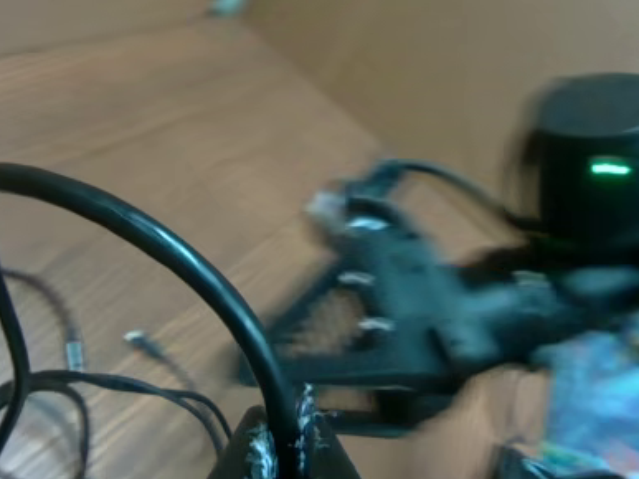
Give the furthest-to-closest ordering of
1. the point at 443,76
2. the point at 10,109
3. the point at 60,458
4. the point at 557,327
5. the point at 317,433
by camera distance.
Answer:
the point at 443,76
the point at 10,109
the point at 60,458
the point at 557,327
the point at 317,433

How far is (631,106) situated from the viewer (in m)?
0.220

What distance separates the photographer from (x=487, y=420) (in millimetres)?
665

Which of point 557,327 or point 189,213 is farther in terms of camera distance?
point 189,213

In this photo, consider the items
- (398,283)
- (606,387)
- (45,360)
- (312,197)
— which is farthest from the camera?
(606,387)

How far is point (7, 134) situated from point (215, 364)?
325mm

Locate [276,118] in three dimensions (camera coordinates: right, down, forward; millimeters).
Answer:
(-69, -191, 845)

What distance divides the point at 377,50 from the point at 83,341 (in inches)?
26.78

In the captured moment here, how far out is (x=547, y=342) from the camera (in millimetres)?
255

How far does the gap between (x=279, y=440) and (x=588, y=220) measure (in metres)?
0.201

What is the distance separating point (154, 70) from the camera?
2.474 ft

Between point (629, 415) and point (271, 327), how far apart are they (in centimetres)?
100.7

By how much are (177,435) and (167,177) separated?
31.1 centimetres

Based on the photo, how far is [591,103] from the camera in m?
0.228

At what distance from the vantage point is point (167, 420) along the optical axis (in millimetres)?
450

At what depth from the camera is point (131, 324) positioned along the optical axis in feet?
1.602

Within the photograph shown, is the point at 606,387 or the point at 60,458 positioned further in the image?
the point at 606,387

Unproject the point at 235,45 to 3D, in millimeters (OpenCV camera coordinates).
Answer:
(-147, -336, 925)

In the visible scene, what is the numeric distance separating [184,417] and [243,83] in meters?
0.569

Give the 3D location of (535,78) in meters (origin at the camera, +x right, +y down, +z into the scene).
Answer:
(0.325, -0.243, 0.825)

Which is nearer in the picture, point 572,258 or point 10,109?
point 572,258

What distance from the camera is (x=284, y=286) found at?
62.5cm

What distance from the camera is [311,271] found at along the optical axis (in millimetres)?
667
